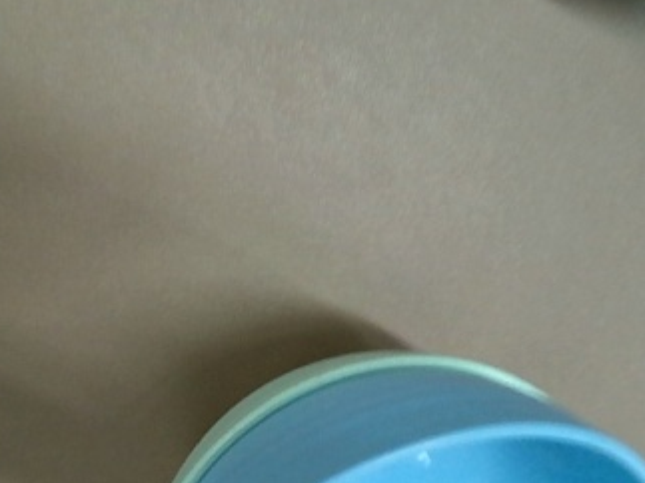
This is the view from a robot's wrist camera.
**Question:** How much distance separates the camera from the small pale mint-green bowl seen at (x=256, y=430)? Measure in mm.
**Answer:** Maybe 181 millimeters.

